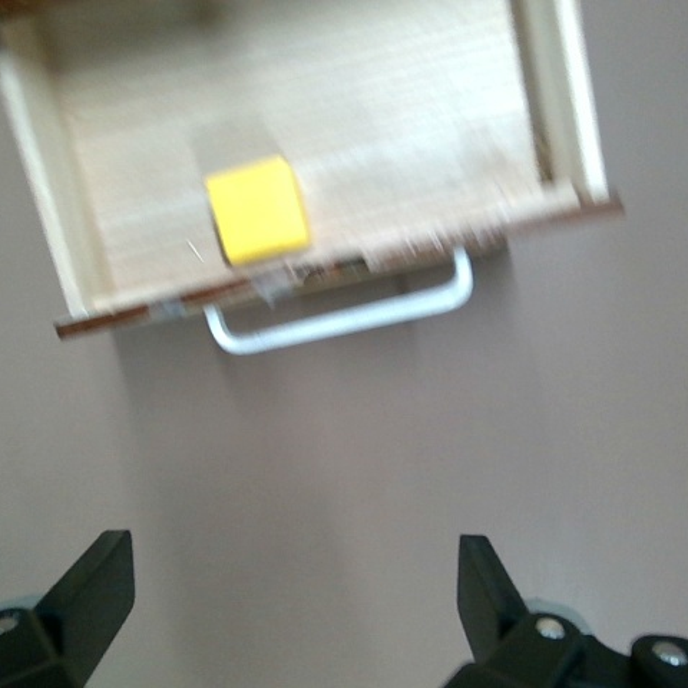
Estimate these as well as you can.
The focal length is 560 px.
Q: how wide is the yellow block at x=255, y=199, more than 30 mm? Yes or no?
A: Yes.
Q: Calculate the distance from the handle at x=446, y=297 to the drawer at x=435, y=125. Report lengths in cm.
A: 11.4 cm.
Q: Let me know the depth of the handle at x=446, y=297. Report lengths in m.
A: 0.336 m.
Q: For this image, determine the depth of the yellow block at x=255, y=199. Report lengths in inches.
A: 12.6 in.
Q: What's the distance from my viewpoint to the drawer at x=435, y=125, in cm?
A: 35.4 cm.
